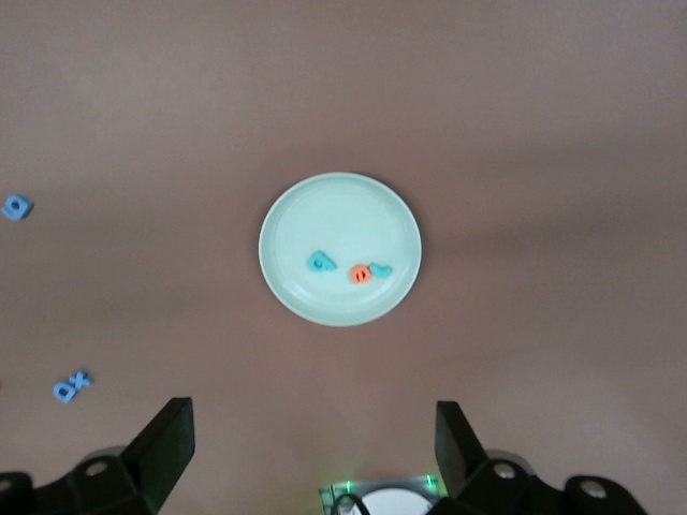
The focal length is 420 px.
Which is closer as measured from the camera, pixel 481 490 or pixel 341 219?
pixel 481 490

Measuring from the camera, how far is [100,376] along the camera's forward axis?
613 millimetres

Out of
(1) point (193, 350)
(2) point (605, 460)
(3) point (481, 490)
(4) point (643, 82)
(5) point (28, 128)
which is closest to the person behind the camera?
(3) point (481, 490)

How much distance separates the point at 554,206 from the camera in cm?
50.7

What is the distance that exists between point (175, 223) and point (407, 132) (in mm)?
307

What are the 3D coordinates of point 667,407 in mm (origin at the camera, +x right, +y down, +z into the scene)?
(479, 221, 613)

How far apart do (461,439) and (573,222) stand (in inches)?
18.78

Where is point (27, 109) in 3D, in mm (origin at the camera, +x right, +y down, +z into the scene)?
(-370, -173, 477)

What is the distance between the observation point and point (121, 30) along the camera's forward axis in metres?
0.45

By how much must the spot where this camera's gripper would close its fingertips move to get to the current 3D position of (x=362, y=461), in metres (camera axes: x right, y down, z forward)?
(0.037, 0.266, 0.500)

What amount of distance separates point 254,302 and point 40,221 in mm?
290

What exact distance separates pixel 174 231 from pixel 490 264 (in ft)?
1.34

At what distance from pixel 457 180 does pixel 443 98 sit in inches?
3.79

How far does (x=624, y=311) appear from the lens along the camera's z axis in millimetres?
558

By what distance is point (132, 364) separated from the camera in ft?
1.98

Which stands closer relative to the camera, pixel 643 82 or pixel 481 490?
pixel 481 490

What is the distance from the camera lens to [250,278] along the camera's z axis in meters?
0.55

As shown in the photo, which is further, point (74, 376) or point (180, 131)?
point (74, 376)

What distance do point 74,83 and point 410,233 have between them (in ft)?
1.39

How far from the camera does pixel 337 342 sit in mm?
584

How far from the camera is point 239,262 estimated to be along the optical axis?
54.2cm

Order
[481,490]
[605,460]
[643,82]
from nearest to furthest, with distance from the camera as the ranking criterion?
[481,490]
[643,82]
[605,460]

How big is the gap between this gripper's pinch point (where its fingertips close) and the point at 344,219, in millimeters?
369

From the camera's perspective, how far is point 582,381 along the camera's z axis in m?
0.60

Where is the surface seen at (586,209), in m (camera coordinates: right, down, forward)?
(0.296, -0.061, 0.508)

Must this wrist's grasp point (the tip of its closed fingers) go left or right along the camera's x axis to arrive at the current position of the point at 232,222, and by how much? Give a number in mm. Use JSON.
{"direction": "left", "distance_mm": 132}

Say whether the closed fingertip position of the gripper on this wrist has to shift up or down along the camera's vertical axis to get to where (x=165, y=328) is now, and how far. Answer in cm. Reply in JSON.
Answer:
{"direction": "down", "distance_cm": 3.8}
